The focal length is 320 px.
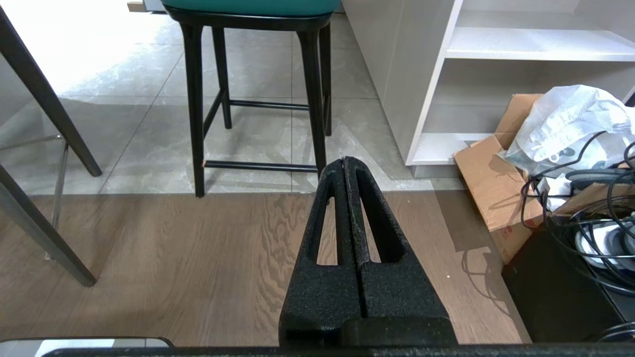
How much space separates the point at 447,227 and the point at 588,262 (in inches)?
15.58

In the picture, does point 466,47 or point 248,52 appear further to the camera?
point 248,52

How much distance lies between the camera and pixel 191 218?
954mm

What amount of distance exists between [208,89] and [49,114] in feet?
2.384

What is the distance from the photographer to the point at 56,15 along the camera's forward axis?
2.098 m

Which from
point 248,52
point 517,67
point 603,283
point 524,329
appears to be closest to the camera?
point 603,283

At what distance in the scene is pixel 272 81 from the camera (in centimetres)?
159.2

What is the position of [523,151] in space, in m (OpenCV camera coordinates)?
(0.511, -0.069, 0.792)

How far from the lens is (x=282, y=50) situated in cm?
184.9

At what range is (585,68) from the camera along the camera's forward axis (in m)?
1.002

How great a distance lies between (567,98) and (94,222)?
1245 millimetres

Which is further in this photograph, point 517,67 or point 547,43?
point 517,67

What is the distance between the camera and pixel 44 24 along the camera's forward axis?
6.501 feet

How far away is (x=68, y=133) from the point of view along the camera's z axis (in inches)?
35.95

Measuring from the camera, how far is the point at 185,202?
0.998m

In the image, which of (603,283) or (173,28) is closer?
(603,283)

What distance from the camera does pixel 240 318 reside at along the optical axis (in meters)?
0.750

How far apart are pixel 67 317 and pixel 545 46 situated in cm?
134.3

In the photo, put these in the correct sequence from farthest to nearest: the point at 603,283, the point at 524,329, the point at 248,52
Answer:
the point at 248,52 → the point at 524,329 → the point at 603,283

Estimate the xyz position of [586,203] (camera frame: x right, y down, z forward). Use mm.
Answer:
(560, 51, 662)

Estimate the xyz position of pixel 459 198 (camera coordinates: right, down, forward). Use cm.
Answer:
(46.8, 6.5, 105.8)

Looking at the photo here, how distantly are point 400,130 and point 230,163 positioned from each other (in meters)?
0.558

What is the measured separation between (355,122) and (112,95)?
1095 mm
